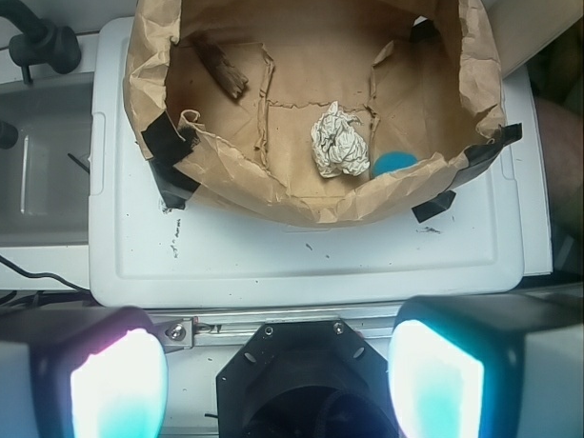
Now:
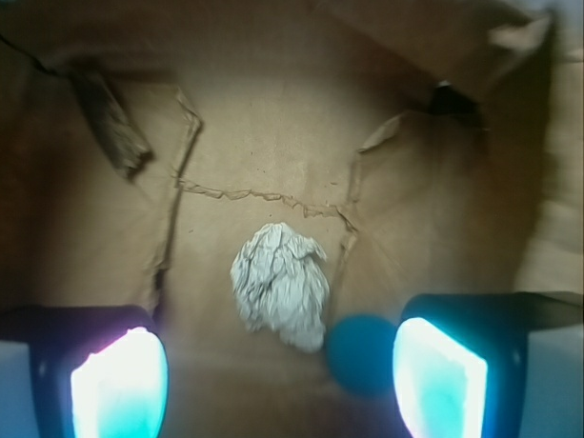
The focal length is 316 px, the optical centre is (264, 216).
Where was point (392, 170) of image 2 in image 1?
[394, 78]
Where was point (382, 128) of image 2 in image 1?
[384, 49]
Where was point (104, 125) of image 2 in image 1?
[220, 69]
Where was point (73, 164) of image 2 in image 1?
[198, 98]
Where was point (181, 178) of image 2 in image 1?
[267, 98]
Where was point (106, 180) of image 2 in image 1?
[221, 105]
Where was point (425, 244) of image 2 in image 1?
[421, 119]
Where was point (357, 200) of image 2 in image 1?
[375, 96]
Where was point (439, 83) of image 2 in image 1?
[414, 22]
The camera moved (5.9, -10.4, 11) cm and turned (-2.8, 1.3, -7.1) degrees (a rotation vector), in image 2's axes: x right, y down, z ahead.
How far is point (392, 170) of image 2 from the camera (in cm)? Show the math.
In image 1: (394, 78)
Lens distortion: small
With the camera's turn undone = (394, 78) rotated by (2.8, -1.3, 7.1) degrees = (406, 78)
Parallax in y = 78 − 170 = -92 px
Pixels from centre = 78 − 216 = -138 px
Depth = (focal length × move down − pixels from centre × move ahead) / parallax = (316 × (-10.4) − (-138) × 11) / (-92) = (-3286.4 − (-1518)) / (-92) = -1768.4 / (-92) = 19.2 cm
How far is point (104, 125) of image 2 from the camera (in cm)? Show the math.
In image 1: (220, 69)
Lens distortion: small
With the camera's turn undone = (220, 69) rotated by (2.8, -1.3, 7.1) degrees = (232, 44)
Parallax in x = 232 − 104 = 128 px
Pixels from centre = 232 − 264 = -32 px
Depth = (focal length × move right − pixels from centre × move ahead) / parallax = (316 × 5.9 − (-32) × 11) / 128 = (1864.4 − (-352)) / 128 = 2216.4 / 128 = 17.3 cm
